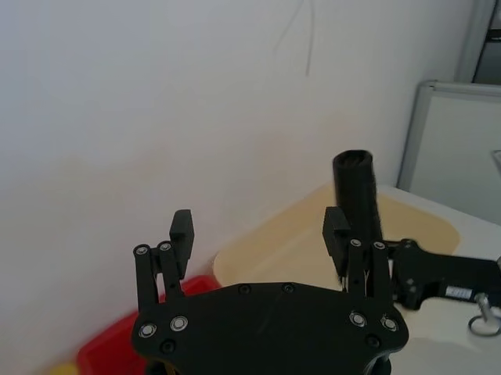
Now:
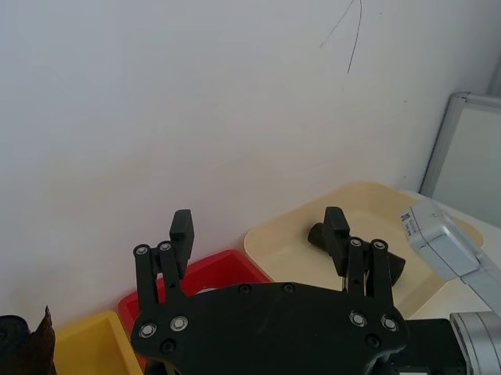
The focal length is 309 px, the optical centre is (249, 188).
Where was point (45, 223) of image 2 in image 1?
out of view
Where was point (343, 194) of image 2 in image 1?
[317, 199]
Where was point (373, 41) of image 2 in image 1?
[331, 39]
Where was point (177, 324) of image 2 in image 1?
on the gripper
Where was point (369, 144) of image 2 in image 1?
[340, 144]
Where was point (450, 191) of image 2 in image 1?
[427, 181]
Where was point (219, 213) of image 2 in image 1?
hidden
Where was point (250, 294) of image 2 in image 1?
on the gripper
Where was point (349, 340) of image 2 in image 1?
on the gripper
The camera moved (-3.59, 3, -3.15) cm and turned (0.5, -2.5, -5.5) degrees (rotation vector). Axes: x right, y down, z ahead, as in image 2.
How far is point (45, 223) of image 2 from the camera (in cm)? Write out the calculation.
In image 1: out of view, so can't triangulate
Depth ≈ 30.8 cm
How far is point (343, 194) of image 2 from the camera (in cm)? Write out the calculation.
In image 1: (317, 199)
Lens distortion: small
Corrected for the turn = (317, 199) rotated by (-0.5, 2.5, 5.5) degrees = (330, 209)
Shift in y = 209 − 194 = 15 px
Pixels from centre = 209 − 188 = 21 px
Depth = (focal length × move down − pixels from centre × move ahead) ÷ shift = (309 × 3 − 21 × (-3.15)) ÷ 15 = (927 − (-66.15)) ÷ 15 = 993.15 ÷ 15 = 66.2 cm
